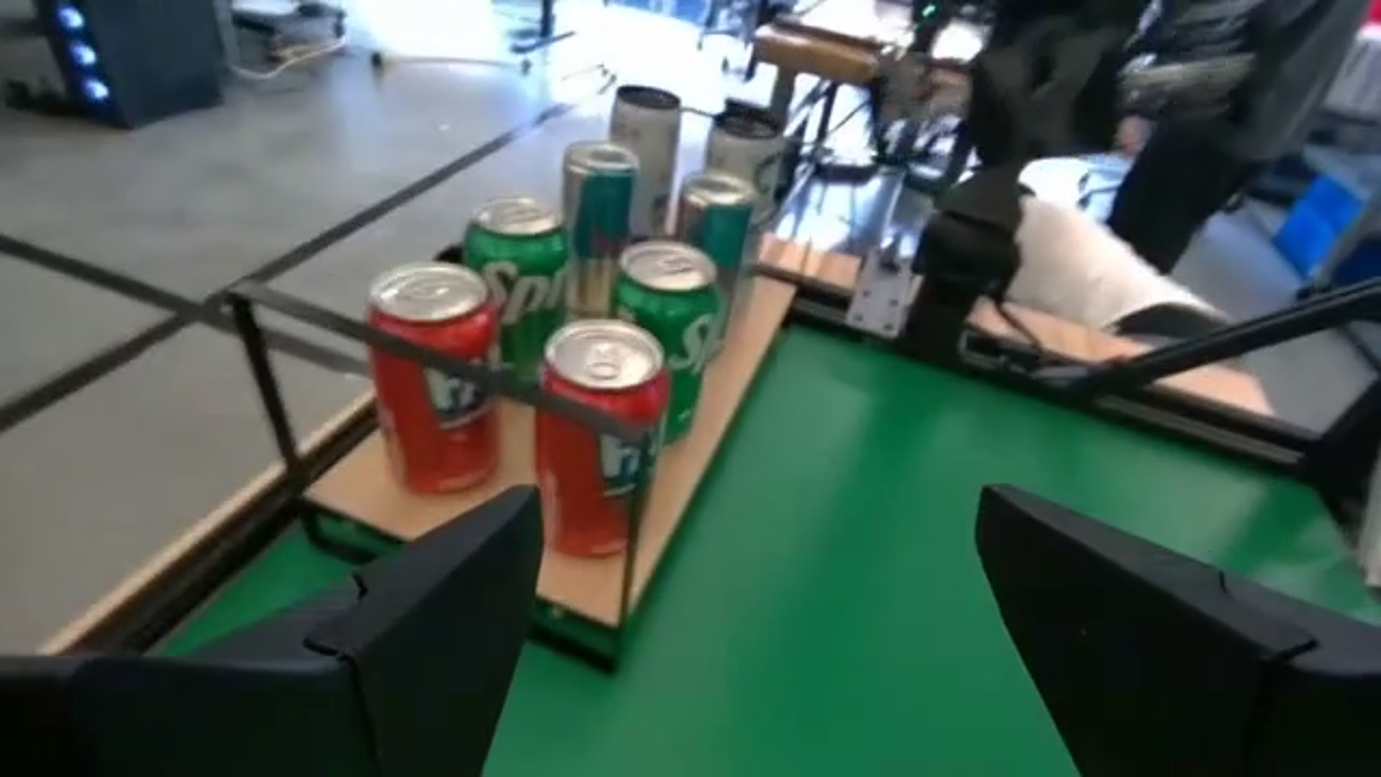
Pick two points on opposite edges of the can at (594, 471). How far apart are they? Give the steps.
True size ≈ 13.1 cm
Endpoints: (583, 556), (614, 321)
Size in pixels = √((614 − 583)² + (556 − 321)²) = 237 px
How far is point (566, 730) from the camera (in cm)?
37.1
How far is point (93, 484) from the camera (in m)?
1.458
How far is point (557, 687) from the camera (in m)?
0.388
